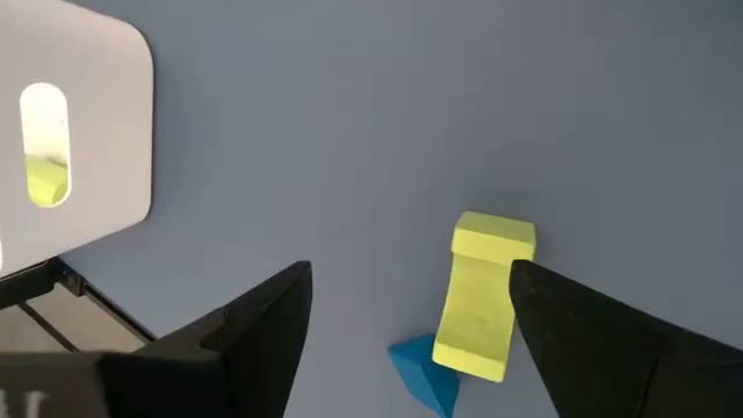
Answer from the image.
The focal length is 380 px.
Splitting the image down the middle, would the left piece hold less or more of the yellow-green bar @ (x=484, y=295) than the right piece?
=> less
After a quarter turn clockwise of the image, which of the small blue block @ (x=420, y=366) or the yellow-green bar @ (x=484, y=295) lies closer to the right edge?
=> the yellow-green bar
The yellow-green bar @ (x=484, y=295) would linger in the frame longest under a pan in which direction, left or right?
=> right
